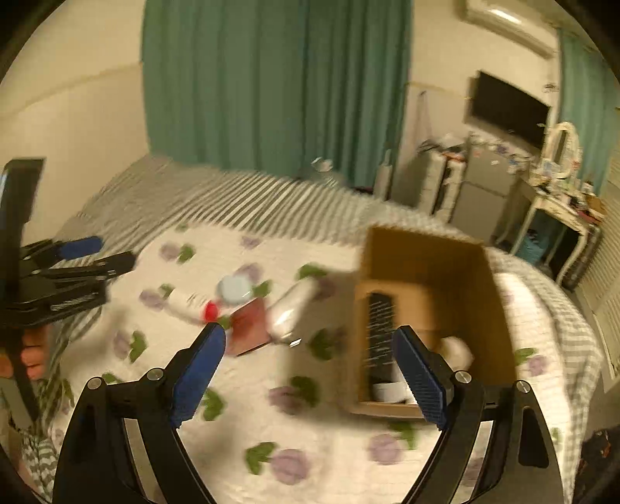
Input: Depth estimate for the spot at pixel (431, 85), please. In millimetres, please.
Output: About 1322 millimetres
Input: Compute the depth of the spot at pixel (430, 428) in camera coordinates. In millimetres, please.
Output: About 204 millimetres
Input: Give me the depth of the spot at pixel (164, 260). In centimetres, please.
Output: About 35.8 centimetres
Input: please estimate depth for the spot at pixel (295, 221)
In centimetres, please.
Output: About 44.2 centimetres
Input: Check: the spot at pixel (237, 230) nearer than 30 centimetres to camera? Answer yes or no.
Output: No
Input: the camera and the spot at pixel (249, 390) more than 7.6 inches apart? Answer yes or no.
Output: Yes
